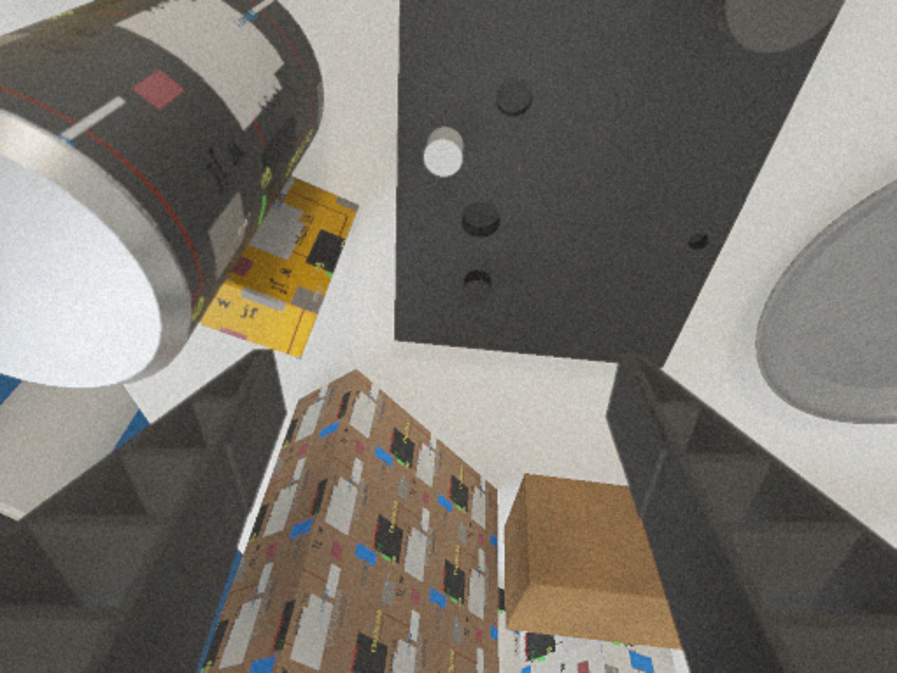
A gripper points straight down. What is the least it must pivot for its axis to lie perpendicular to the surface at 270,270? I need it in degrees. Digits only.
90
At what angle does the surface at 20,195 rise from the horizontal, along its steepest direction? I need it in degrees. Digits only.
0
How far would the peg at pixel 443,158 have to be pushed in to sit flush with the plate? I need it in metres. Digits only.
0.01
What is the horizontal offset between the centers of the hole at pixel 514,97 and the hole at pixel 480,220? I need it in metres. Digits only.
0.05
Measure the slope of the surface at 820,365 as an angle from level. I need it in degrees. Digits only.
0
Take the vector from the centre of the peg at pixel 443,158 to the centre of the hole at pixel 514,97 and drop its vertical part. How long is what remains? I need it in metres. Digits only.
0.03
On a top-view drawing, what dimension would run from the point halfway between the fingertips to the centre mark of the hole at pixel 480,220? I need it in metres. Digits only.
0.02
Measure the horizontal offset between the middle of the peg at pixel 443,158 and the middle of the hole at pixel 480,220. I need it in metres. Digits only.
0.03
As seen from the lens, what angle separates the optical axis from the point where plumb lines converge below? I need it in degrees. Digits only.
42
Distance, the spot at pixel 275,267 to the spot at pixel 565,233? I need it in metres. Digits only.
0.11
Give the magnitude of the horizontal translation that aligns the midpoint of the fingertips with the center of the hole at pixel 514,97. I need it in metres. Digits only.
0.03
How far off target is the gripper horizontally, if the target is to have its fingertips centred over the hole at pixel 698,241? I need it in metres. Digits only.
0.09
